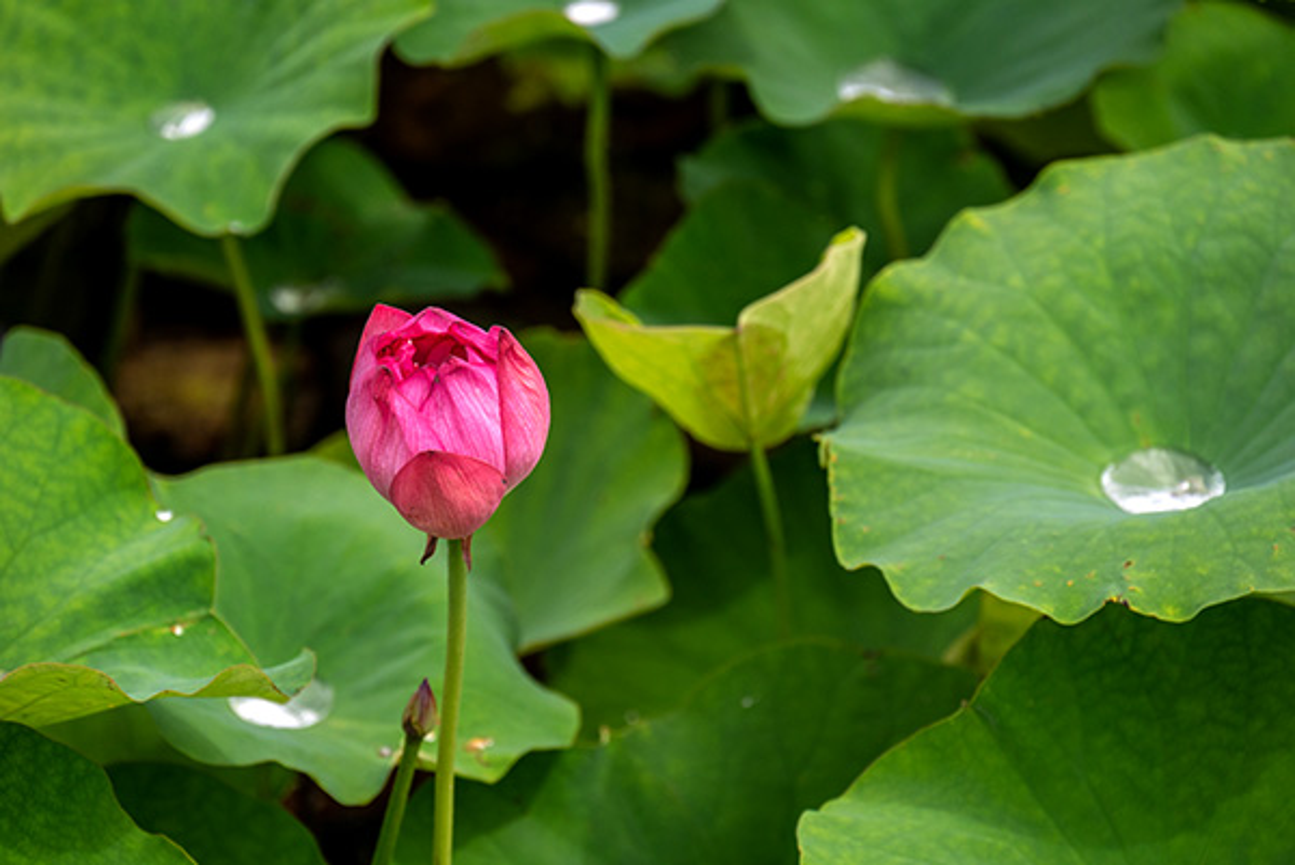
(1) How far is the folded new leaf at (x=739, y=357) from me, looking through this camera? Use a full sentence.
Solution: The folded new leaf at (x=739, y=357) is at a depth of 44.0 inches.
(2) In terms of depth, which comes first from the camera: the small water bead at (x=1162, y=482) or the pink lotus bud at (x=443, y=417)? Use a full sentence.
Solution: Of the small water bead at (x=1162, y=482) and the pink lotus bud at (x=443, y=417), the shallower in depth is the pink lotus bud.
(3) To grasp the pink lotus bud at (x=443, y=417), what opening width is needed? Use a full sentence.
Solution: The physical width of the pink lotus bud at (x=443, y=417) comes out to 3.4 inches.
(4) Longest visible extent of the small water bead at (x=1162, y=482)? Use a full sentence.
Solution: The longest measurement of the small water bead at (x=1162, y=482) is around 2.3 inches.
